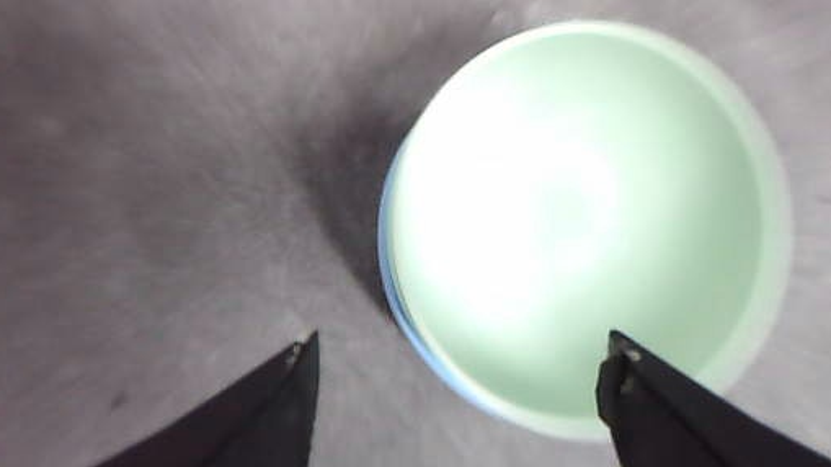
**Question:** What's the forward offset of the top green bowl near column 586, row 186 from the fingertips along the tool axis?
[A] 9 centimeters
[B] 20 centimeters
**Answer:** [B] 20 centimeters

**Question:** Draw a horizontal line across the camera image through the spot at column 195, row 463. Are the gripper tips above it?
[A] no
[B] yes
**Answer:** [B] yes

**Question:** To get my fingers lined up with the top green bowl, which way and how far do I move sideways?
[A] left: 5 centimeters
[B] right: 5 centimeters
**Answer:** [B] right: 5 centimeters

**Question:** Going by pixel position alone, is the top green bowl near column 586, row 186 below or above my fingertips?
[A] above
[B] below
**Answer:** [A] above

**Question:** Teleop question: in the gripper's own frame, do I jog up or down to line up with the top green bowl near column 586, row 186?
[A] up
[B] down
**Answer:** [B] down

